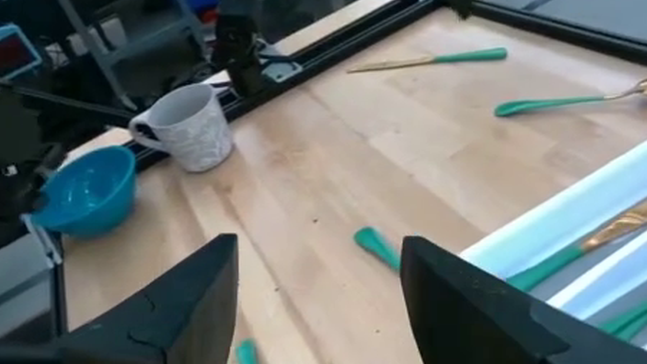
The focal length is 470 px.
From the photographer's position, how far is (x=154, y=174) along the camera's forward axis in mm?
689

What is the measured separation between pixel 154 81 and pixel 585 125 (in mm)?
2837

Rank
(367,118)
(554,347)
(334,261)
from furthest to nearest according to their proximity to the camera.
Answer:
(367,118) → (334,261) → (554,347)

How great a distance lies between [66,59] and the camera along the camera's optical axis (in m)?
2.46

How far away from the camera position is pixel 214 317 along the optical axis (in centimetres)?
8.0

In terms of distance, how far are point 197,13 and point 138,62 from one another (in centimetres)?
50.5

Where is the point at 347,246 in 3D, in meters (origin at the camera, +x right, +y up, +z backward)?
(0.023, -0.067, -0.493)

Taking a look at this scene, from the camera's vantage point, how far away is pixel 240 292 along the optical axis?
483mm

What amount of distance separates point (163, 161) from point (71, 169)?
13.4 centimetres

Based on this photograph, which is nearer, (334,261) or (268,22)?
(334,261)

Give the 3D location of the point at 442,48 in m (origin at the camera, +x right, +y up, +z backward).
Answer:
(0.179, 0.205, -0.729)

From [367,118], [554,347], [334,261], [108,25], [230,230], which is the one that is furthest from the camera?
[108,25]

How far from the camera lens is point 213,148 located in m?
0.64

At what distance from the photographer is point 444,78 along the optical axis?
2.186 feet

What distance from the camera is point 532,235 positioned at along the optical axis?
406mm

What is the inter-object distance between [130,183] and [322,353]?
1.138ft

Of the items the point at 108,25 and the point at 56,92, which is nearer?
the point at 56,92

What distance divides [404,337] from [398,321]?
0.050 ft

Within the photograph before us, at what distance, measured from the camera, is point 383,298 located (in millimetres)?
436

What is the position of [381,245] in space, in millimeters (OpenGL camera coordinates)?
(57, -63, -476)

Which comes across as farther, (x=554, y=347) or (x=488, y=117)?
(x=488, y=117)

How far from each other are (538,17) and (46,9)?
2.38m

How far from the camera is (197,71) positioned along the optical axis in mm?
2826
